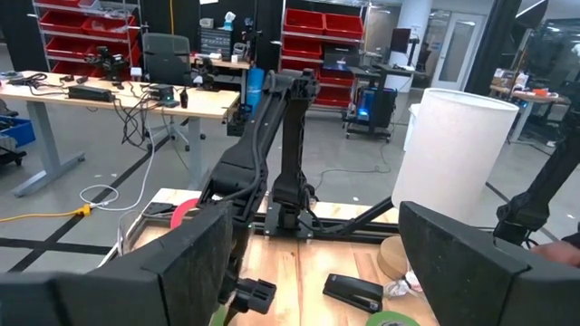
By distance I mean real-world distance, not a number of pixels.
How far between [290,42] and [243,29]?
73.6cm

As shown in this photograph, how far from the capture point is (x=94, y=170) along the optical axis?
263.4cm

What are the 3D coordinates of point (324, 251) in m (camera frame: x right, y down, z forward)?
(0.081, 0.215, 0.734)

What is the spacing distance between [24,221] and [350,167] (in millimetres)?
2850

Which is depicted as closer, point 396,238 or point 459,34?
point 396,238

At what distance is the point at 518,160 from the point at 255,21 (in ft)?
14.02

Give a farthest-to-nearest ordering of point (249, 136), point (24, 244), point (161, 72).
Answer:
point (161, 72) > point (24, 244) > point (249, 136)

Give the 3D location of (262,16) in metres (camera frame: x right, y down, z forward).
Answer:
(-0.440, -2.176, 4.266)

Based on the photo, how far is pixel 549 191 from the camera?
670 millimetres

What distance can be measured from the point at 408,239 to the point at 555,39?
20.594ft

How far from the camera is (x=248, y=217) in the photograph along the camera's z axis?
408 millimetres

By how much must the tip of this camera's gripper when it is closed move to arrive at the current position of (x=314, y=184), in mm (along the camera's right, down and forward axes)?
(213, 167, 2809)

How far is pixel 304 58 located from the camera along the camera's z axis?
441.7 centimetres

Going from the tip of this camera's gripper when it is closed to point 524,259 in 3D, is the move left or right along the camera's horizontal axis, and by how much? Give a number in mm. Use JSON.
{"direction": "right", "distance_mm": 41}

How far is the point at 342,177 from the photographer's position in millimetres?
3136

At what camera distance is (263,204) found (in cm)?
88.2

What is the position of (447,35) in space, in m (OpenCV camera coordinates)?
(2.404, -2.016, 4.513)

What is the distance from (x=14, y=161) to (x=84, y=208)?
113.8cm

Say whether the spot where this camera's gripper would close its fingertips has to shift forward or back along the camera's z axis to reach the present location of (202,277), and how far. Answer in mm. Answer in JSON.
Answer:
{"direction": "back", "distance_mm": 32}

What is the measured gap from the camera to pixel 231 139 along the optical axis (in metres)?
3.64

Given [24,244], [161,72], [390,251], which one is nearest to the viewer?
[390,251]

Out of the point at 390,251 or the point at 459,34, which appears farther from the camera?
the point at 459,34

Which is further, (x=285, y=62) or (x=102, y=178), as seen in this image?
(x=285, y=62)

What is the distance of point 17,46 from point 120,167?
2963mm

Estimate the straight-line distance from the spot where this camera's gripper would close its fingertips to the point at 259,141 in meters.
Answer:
0.35

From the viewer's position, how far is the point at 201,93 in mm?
2363

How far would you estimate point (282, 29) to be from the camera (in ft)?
14.10
